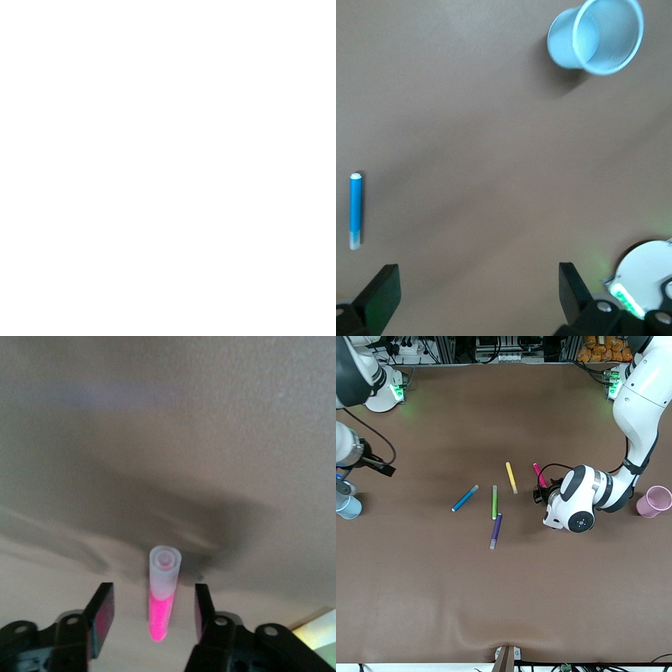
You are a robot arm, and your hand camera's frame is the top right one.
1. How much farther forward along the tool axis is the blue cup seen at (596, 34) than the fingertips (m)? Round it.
~0.26 m
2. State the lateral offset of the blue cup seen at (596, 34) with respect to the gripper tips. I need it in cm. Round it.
16 cm to the right
